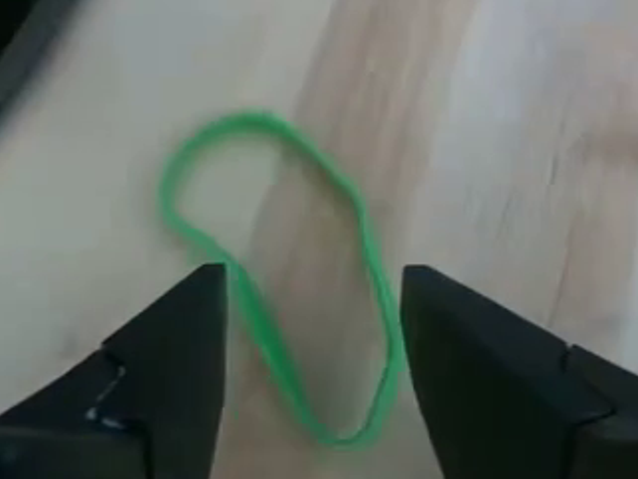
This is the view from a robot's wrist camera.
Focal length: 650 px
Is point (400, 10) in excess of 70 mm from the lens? Yes
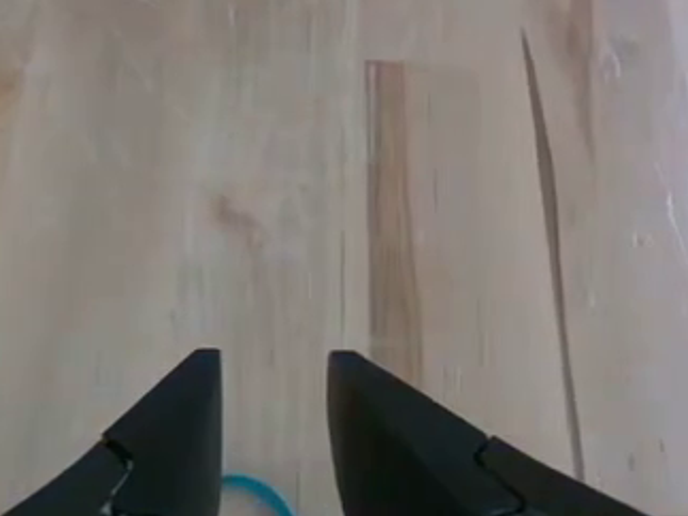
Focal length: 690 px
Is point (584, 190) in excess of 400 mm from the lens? No
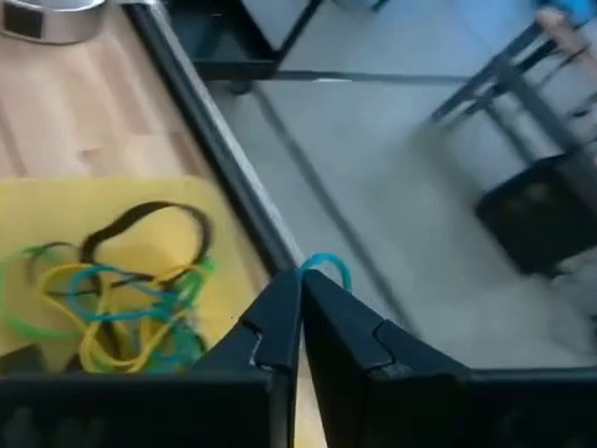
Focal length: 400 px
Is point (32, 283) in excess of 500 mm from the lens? No
